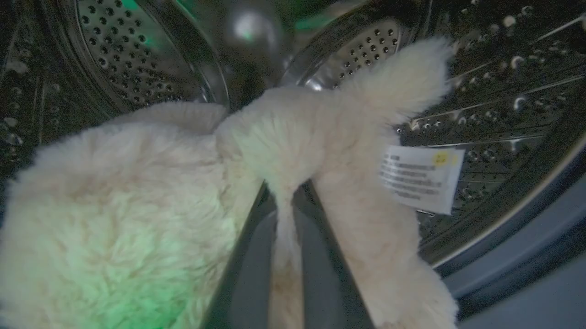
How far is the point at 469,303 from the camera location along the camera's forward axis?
126 mm

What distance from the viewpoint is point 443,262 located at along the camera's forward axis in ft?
0.506

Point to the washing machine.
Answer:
[133,59]

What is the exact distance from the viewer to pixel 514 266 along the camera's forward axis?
0.395ft

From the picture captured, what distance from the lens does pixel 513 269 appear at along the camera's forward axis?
0.120m

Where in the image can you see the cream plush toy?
(151, 201)

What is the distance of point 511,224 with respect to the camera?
13.3 centimetres
